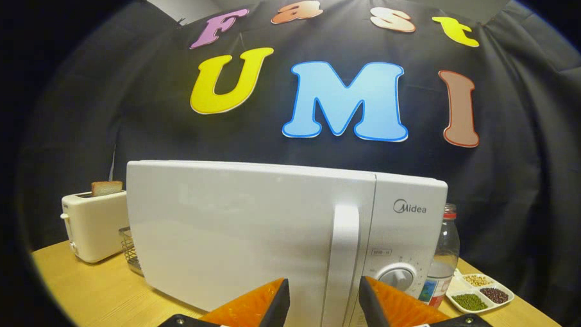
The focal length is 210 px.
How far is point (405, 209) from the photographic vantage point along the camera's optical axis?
0.502 feet

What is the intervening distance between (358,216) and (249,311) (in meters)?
0.11

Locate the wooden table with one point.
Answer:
(103, 304)

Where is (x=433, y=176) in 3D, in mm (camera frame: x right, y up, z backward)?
(383, -27, -473)

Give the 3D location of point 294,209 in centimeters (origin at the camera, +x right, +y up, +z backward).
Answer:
(0.2, -4.4, -17.1)

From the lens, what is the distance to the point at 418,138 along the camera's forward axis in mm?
487

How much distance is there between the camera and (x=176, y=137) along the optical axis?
0.67 meters

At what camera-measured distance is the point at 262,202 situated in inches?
6.95

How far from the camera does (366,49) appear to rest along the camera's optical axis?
1.832 ft

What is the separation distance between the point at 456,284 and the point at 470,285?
1.33 inches

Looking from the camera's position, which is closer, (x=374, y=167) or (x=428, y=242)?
(x=428, y=242)

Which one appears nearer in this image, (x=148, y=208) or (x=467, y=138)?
(x=148, y=208)

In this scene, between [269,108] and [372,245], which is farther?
[269,108]

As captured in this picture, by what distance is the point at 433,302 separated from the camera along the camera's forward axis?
0.521ft

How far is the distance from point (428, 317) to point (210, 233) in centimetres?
19.5

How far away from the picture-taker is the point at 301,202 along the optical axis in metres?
0.17

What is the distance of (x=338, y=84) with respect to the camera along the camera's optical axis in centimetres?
55.7

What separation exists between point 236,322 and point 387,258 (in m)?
0.14
